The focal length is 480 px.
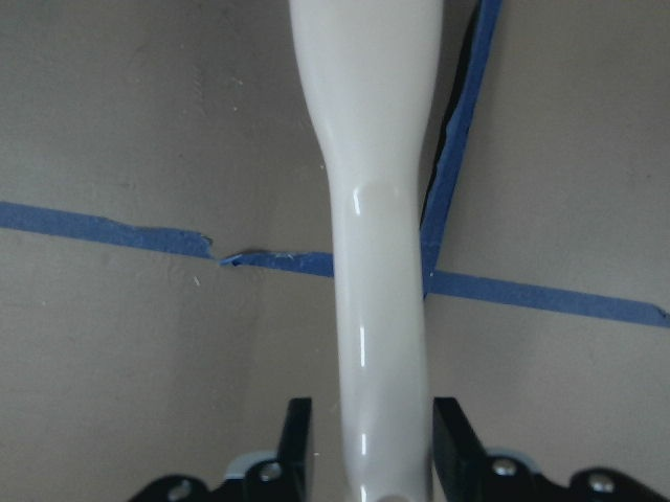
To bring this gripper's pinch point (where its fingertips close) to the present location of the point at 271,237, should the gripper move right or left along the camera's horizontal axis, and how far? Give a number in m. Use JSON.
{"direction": "left", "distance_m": 0.037}

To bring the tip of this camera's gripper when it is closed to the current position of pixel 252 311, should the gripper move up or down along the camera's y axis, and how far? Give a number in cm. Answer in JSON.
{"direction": "up", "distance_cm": 3.5}

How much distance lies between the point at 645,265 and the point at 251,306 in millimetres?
161

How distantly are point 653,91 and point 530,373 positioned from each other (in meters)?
0.12

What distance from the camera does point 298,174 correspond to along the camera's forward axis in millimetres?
179

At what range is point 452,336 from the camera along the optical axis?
0.665 feet

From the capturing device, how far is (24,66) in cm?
16.3

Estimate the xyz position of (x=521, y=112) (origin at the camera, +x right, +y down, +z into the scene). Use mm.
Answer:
(66, -49, 176)

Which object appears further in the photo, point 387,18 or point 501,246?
point 501,246

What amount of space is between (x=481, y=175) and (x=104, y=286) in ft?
0.49

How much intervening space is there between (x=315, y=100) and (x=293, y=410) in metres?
0.09

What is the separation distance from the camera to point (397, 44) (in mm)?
129

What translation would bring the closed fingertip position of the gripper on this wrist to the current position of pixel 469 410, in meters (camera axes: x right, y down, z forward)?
(0.046, 0.012, 0.055)

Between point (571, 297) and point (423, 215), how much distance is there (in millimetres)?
73

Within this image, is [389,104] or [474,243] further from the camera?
[474,243]

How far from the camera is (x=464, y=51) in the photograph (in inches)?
6.62

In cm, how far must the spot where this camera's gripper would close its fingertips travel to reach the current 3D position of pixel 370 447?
3.8

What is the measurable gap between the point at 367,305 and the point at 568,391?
141mm

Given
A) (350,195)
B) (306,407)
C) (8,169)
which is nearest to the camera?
(350,195)

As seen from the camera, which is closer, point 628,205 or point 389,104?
point 389,104

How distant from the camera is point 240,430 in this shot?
212mm

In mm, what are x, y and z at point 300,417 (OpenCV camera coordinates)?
(-12, 50, 142)

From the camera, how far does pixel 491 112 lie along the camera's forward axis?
175mm

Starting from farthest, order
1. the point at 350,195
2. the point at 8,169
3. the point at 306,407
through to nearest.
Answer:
the point at 8,169 > the point at 306,407 > the point at 350,195

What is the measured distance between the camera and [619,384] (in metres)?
0.21

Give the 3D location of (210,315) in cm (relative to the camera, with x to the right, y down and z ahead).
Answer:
(-5.2, 2.7, 19.4)

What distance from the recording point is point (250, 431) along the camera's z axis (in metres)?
0.21
